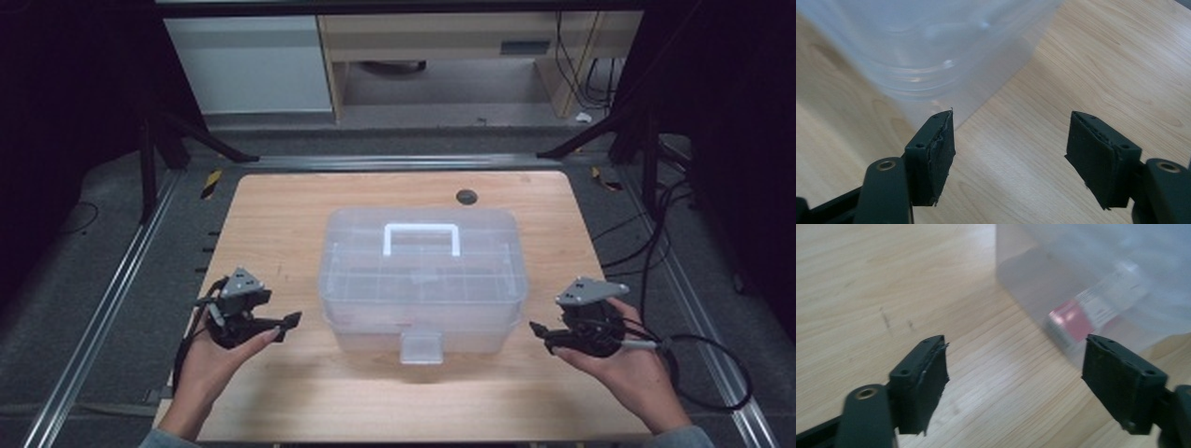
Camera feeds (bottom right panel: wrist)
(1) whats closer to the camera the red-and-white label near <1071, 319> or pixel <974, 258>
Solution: The red-and-white label near <1071, 319> is in front.
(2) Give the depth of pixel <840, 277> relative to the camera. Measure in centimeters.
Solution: Depth: 24 centimeters.
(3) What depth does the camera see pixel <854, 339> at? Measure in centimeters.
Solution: The camera is 20 centimeters from pixel <854, 339>.
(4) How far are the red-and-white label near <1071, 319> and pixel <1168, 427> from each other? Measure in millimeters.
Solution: 136 millimeters
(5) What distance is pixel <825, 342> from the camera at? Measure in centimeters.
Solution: I'd estimate 20 centimeters.
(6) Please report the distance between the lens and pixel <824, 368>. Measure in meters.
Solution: About 0.19 meters from the camera.
